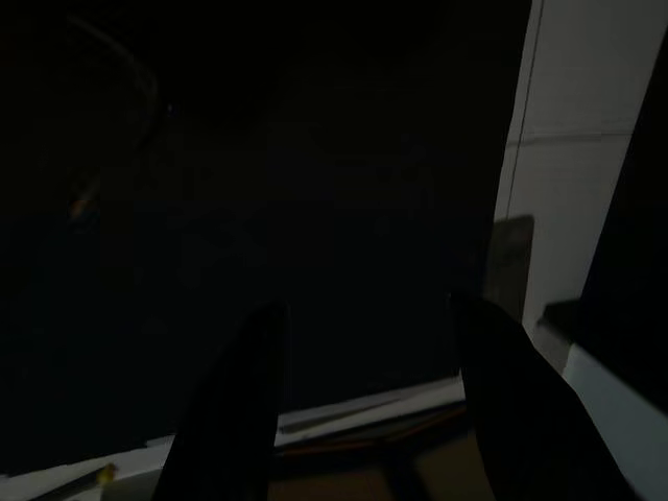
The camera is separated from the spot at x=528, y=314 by 104.8 cm.
